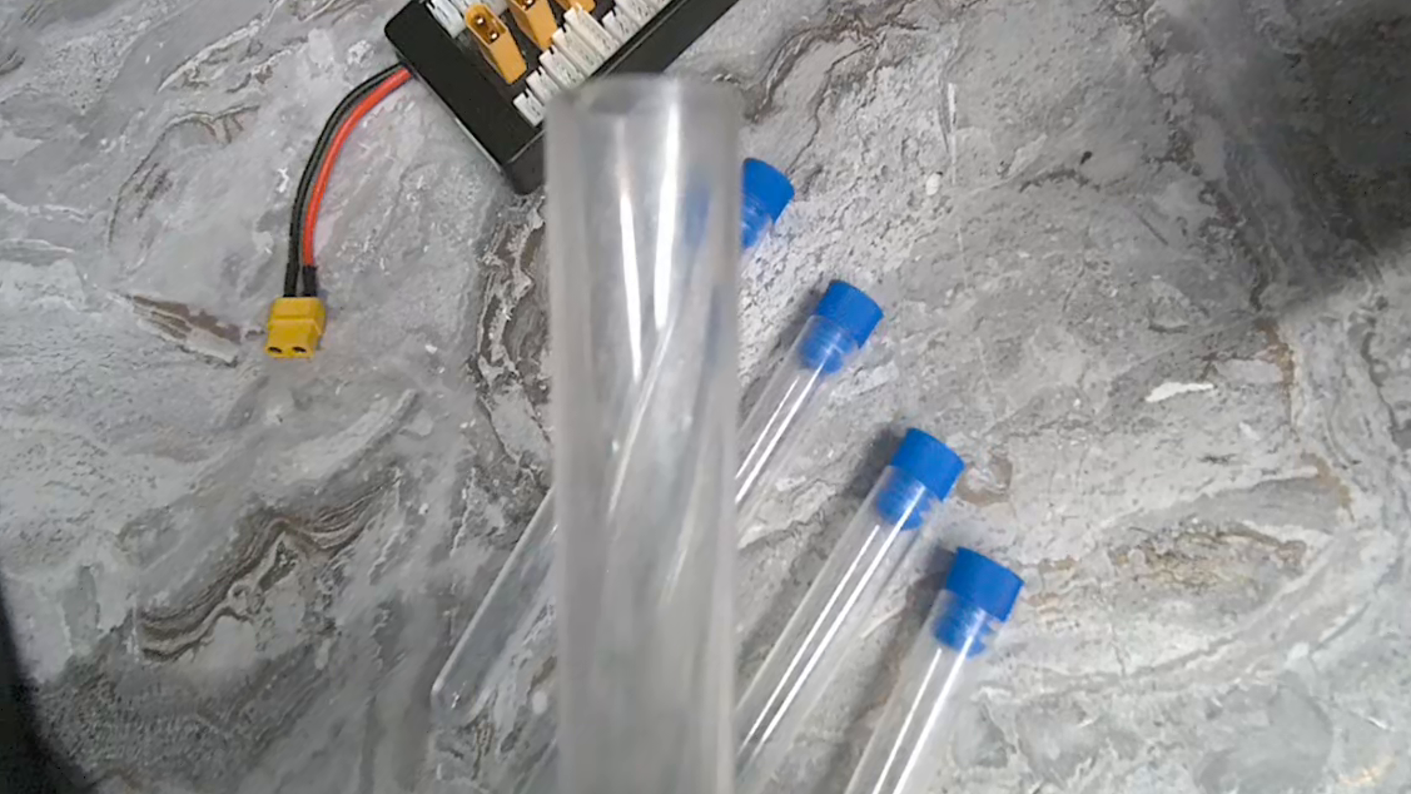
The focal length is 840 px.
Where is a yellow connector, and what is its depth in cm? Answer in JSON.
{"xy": [296, 321], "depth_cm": 24.7}
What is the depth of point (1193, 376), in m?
0.205
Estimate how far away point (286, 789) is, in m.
0.219
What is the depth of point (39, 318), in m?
0.276
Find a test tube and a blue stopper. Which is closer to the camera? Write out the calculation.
Test tube: at (980, 586), depth ≈ 19.0 cm
Blue stopper: at (846, 316), depth ≈ 21.2 cm
Depths: 19.0 < 21.2
Answer: test tube
